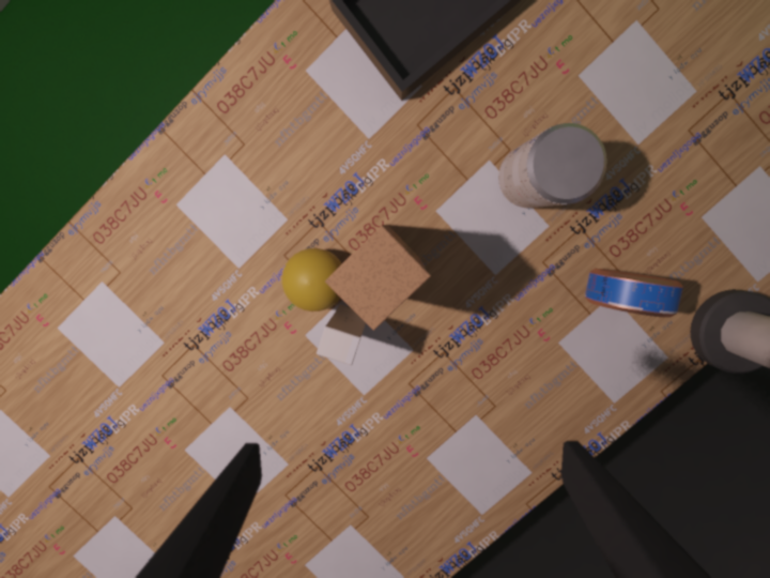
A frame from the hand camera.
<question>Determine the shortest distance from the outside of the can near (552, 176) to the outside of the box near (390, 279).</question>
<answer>4.4 inches</answer>
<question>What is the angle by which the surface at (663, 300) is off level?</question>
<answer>14 degrees</answer>
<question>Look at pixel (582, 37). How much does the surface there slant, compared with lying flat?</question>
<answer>0 degrees</answer>
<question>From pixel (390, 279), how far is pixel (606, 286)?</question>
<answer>9.5 inches</answer>
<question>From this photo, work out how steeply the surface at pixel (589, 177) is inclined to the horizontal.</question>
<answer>0 degrees</answer>
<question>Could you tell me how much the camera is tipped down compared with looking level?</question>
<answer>82 degrees</answer>
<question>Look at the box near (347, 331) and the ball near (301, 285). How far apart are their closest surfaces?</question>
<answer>0.2 inches</answer>
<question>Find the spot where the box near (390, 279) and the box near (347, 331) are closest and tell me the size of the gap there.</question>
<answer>1.1 inches</answer>
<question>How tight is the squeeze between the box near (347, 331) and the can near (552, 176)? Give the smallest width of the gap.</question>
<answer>7.7 inches</answer>
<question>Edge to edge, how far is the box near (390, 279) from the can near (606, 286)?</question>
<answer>6.8 inches</answer>
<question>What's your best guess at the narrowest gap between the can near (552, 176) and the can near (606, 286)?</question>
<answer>3.2 inches</answer>
